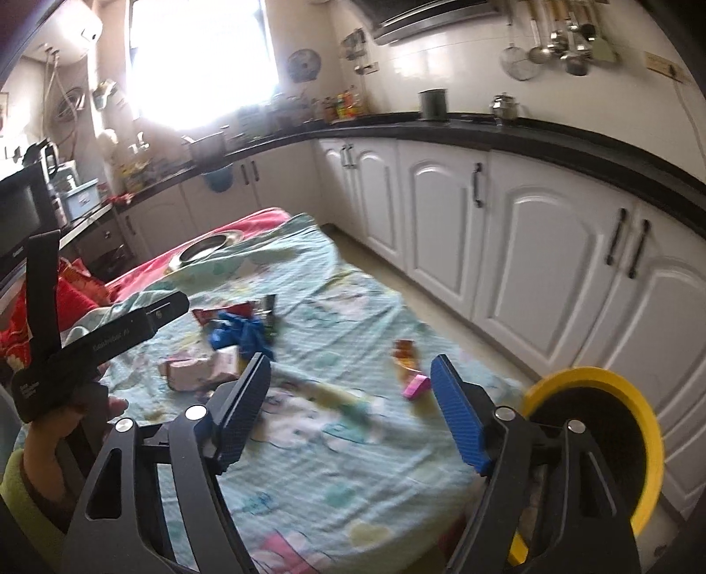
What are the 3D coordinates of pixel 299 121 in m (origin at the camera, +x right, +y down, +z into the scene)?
(-0.387, -1.281, 1.742)

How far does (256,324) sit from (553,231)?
24.78 inches

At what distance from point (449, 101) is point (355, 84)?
3.136ft

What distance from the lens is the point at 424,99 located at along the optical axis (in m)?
0.96

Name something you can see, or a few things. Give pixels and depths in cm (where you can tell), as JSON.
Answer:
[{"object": "yellow-rimmed bin", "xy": [618, 442]}, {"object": "orange wrapper", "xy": [405, 353], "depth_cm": 27.3}]

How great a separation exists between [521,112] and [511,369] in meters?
1.05

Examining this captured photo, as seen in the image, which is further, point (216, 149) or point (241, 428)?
point (216, 149)

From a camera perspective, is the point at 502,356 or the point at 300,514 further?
the point at 502,356

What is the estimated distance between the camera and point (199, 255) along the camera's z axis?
59.2cm

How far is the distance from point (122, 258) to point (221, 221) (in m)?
0.64

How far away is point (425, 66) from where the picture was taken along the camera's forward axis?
1074 mm

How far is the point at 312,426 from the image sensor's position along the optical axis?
22.4cm

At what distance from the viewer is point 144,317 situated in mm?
124

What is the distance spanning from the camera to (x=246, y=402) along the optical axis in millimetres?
91

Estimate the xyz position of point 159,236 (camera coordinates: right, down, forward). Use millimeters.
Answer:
(-1131, -321, 1292)

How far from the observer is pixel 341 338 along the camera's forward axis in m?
0.31

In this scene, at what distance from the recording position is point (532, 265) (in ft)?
1.90
